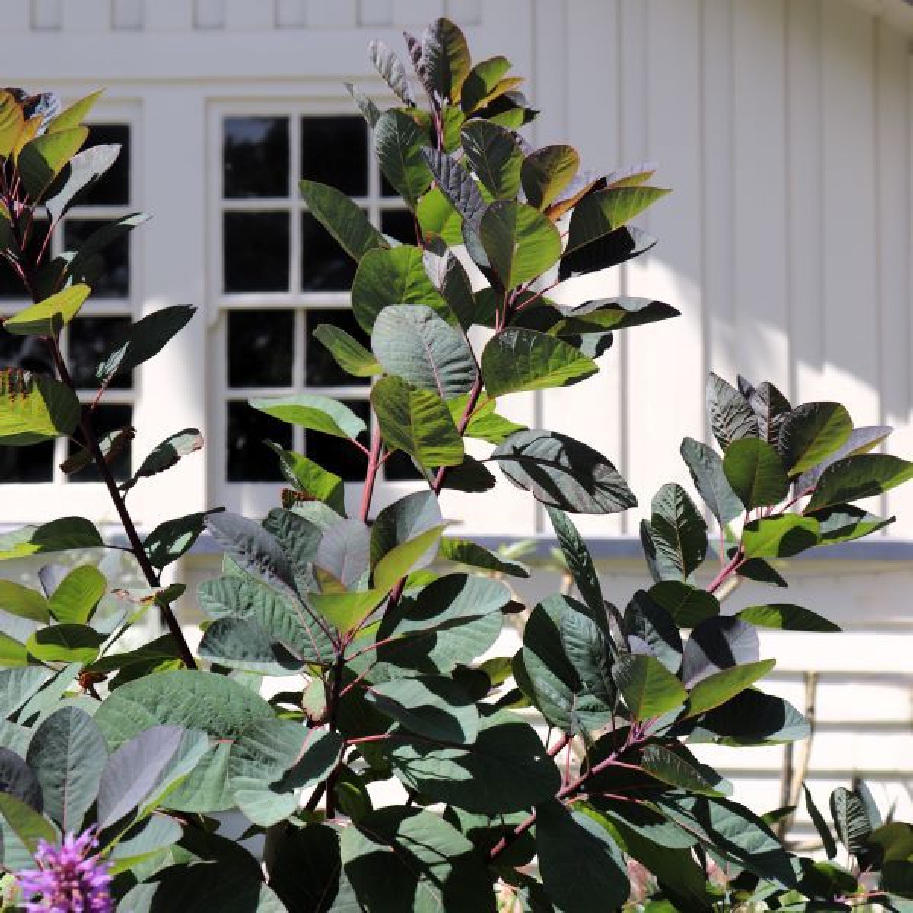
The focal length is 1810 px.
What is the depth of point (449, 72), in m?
1.324
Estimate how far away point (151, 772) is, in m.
1.125
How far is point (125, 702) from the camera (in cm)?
117.7
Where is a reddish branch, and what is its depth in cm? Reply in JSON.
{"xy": [101, 457], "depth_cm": 125.1}
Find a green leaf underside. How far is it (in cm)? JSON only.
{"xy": [413, 865], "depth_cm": 118.5}
